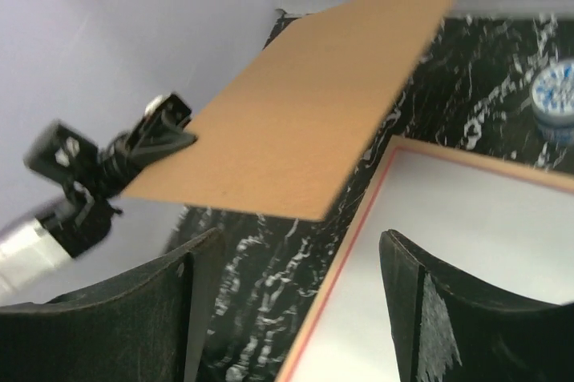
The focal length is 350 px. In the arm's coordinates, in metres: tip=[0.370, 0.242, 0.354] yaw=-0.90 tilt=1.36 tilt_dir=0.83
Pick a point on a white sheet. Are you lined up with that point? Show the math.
White sheet: pixel (491, 241)
Where the gripper would land if lowered vertically: (483, 307)
Offset right in the image ≈ 0.024 m
Offset up in the image ≈ 0.074 m
Image right, in the arm's axes = (cos(yaw), sin(yaw)) = (cos(-0.90), sin(-0.90)) = (0.622, -0.783)
Image up, in the arm's axes = (-sin(yaw), cos(yaw)) = (0.783, 0.622)
Move = offset right · image right + offset up · image up = 0.024 · (0.622, -0.783) + 0.074 · (0.783, 0.622) = (0.073, 0.027) m
New position = tip + move = (0.370, 0.242) + (0.073, 0.027) = (0.443, 0.269) m
Length of the move = √(0.073² + 0.027²) = 0.078 m
Lined up (within 0.02 m)? 0.078 ≥ 0.02, so no
